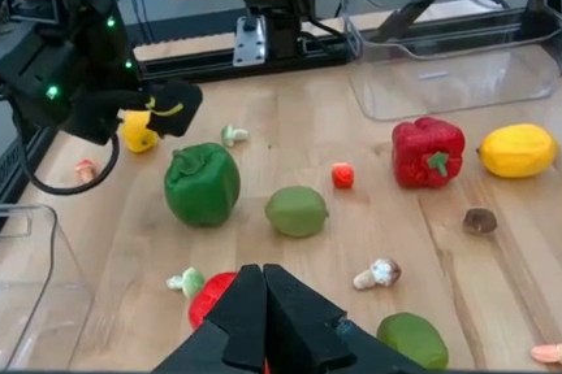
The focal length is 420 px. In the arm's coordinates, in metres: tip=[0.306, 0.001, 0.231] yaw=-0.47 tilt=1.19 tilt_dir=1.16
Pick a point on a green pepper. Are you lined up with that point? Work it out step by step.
Green pepper: at (203, 174)
Where the gripper would land, going straight down: below the picture
Error right in the picture ≈ -0.056 m
Error up in the picture ≈ 0.269 m
Picture right, in the arm's axes = (cos(yaw), sin(yaw)) = (cos(-0.47), sin(-0.47)) = (0.892, -0.453)
Picture up, in the arm's axes = (-sin(yaw), cos(yaw)) = (0.453, 0.892)
Move = error right × picture right + error up × picture up = -0.056 × (0.892, -0.453) + 0.269 × (0.453, 0.892) = (0.072, 0.265) m
Goal = tip + move = (0.306, 0.001) + (0.072, 0.265) = (0.378, 0.266) m
Length of the move = √(0.072² + 0.265²) = 0.275 m
Lined up (within 0.02 m)? 0.275 ≥ 0.02, so no
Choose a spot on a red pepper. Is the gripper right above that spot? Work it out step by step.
Red pepper: at (429, 142)
Where the gripper would land, going straight down: below the picture
Error right in the picture ≈ 0.169 m
Error up in the picture ≈ 0.290 m
Picture right, in the arm's axes = (cos(yaw), sin(yaw)) = (cos(-0.47), sin(-0.47)) = (0.892, -0.453)
Picture up, in the arm's axes = (-sin(yaw), cos(yaw)) = (0.453, 0.892)
Move = error right × picture right + error up × picture up = 0.169 × (0.892, -0.453) + 0.290 × (0.453, 0.892) = (0.282, 0.182) m
Goal = tip + move = (0.306, 0.001) + (0.282, 0.182) = (0.588, 0.183) m
Length of the move = √(0.282² + 0.182²) = 0.336 m
Lined up (within 0.02 m)? 0.336 ≥ 0.02, so no
